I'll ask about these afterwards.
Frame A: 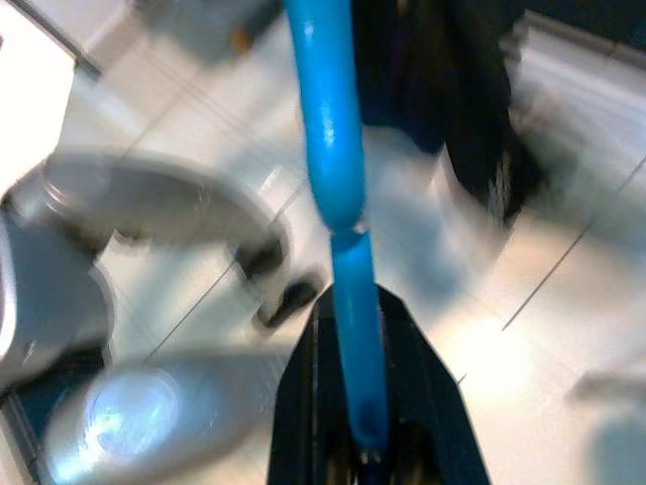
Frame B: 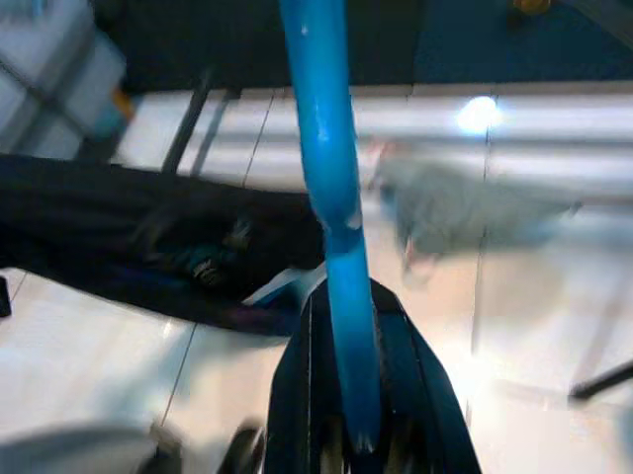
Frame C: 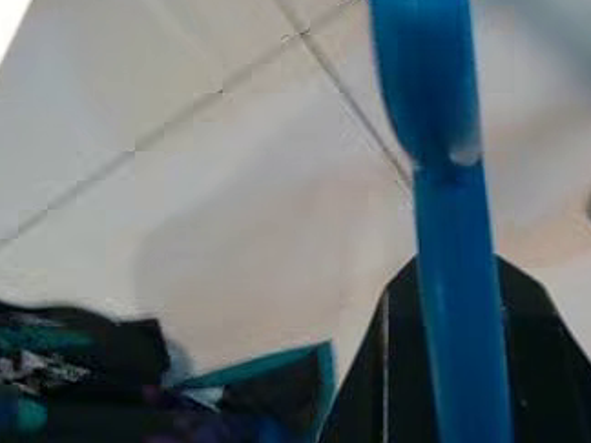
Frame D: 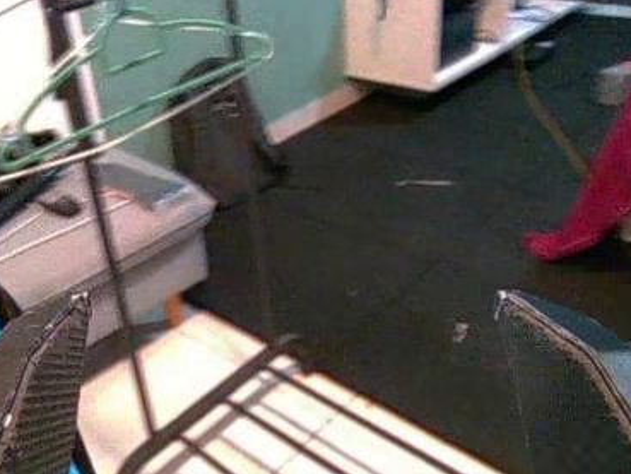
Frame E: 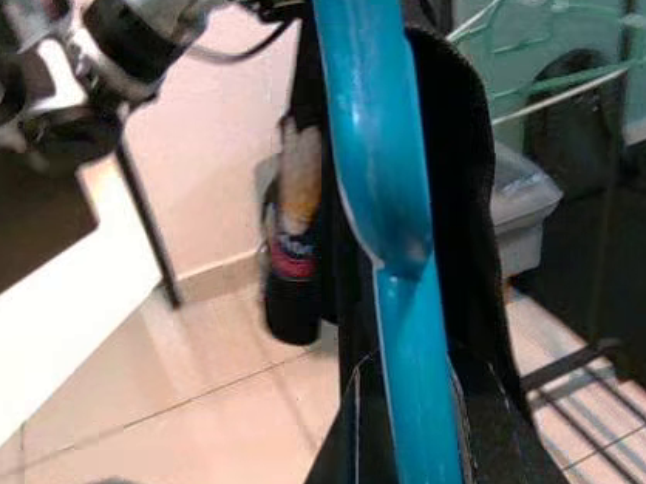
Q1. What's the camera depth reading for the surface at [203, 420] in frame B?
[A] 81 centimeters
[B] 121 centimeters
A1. A

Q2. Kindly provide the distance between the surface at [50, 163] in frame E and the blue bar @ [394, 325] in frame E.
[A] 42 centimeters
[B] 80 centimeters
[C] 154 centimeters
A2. A

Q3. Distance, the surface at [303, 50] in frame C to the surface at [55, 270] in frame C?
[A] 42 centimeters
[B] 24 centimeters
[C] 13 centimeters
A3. A

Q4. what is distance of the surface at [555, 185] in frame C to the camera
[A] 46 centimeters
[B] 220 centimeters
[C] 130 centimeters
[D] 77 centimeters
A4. D

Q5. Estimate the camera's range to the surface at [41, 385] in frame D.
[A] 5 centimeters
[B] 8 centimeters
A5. B

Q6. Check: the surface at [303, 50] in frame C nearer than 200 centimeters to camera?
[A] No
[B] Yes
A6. B

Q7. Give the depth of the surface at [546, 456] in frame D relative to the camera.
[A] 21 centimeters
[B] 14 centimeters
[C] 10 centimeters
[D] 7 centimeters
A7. C

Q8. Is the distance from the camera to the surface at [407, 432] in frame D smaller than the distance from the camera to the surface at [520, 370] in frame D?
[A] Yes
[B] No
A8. B

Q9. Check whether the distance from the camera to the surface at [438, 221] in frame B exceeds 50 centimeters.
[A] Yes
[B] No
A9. A

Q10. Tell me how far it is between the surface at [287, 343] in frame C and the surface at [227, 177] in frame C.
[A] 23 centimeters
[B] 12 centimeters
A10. A

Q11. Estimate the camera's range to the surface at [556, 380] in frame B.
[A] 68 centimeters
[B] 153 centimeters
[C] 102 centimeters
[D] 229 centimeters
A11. A

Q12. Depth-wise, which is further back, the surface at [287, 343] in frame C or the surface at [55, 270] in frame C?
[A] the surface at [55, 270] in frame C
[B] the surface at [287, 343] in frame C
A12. A

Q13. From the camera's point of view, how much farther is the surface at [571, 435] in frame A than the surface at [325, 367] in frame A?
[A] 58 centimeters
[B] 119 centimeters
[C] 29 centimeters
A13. A

